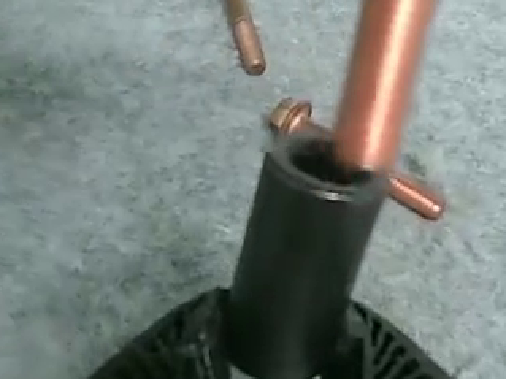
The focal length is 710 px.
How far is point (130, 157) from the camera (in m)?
0.265
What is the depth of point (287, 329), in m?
0.110
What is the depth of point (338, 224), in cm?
10.1
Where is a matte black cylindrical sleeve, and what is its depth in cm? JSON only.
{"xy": [316, 210], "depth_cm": 9.9}
